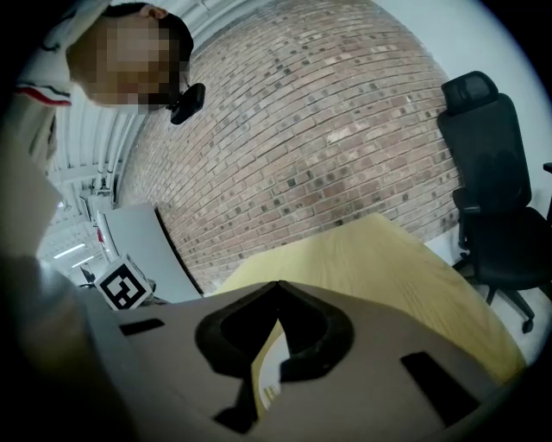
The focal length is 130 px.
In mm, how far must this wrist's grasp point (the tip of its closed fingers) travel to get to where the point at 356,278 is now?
194

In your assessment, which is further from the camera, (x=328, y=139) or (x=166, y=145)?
(x=166, y=145)

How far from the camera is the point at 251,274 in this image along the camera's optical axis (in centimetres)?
44.1

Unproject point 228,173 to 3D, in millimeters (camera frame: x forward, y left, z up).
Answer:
(761, 303, 263)

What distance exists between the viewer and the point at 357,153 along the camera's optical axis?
1.757 feet

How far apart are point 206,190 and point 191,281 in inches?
44.58

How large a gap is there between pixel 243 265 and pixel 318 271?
382 mm

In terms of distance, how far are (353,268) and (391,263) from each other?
75 mm

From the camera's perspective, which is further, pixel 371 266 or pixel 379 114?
pixel 379 114

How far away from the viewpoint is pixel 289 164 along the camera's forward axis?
648 millimetres

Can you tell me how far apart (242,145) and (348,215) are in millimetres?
702

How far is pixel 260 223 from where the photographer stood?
787 millimetres

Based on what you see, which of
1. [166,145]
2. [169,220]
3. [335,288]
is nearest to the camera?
[335,288]

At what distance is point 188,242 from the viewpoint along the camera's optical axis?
106.0cm

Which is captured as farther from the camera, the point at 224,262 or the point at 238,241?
the point at 224,262

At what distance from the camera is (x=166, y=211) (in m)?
1.06

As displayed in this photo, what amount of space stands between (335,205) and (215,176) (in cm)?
75.7

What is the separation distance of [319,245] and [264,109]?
2.436ft

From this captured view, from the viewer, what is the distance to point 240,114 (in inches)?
25.10

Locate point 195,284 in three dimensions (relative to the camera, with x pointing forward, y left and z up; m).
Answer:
(1.253, 0.950, -0.790)

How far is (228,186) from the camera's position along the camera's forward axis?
0.78 metres

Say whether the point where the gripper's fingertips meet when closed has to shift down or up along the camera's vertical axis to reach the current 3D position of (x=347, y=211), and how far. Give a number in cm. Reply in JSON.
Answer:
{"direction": "up", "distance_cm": 7.5}

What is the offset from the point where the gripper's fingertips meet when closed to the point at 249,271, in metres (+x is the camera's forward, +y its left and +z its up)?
(0.361, 0.099, -0.159)

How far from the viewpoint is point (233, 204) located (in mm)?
808

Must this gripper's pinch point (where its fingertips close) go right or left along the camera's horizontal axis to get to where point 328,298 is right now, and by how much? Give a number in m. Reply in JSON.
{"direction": "right", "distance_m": 0.042}

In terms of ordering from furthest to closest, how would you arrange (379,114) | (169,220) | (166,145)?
1. (169,220)
2. (166,145)
3. (379,114)

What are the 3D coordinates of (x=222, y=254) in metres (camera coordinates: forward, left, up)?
(0.959, 0.439, -0.301)
